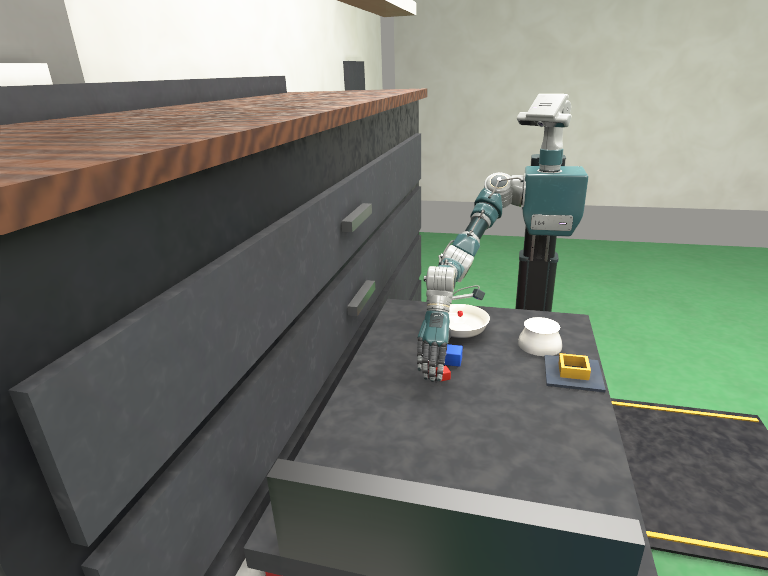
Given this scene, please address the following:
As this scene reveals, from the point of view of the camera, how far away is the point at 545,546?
679 millimetres

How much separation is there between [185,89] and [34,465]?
1504mm

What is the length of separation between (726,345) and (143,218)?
3441 millimetres

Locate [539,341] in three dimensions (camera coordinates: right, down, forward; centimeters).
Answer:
(44.0, 15.1, 138.5)

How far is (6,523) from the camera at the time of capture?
0.505m

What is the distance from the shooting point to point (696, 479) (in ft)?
6.725

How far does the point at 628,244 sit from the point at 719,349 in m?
1.983

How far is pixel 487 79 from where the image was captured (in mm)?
5865

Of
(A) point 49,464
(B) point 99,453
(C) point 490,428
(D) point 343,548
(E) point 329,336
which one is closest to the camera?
(A) point 49,464

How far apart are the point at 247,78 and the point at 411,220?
944mm

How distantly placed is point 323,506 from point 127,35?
1609 millimetres

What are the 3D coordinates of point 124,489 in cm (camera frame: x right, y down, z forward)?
(-33.4, 25.9, 62.9)

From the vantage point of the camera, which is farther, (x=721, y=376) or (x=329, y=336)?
(x=721, y=376)

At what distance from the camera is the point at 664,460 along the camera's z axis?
2153 mm

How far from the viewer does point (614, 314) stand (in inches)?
136.13

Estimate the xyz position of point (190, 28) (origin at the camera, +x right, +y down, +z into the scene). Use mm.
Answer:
(-747, -1002, 1890)

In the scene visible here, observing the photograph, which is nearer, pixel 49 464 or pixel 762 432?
pixel 49 464

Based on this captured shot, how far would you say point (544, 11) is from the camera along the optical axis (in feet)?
17.874

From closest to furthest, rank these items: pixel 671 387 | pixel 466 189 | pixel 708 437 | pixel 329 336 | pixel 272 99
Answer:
pixel 329 336, pixel 272 99, pixel 708 437, pixel 671 387, pixel 466 189

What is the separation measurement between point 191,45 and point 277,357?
1.489 meters

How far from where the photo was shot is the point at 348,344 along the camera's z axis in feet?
5.188

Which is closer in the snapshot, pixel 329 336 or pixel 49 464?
pixel 49 464

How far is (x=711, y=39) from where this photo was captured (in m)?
5.177
